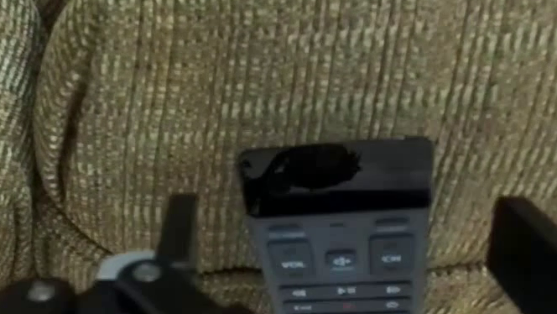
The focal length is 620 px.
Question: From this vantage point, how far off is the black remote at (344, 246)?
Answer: about 15.6 cm

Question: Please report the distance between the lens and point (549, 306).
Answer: about 13.9 cm

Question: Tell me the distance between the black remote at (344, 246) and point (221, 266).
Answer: about 6.3 cm

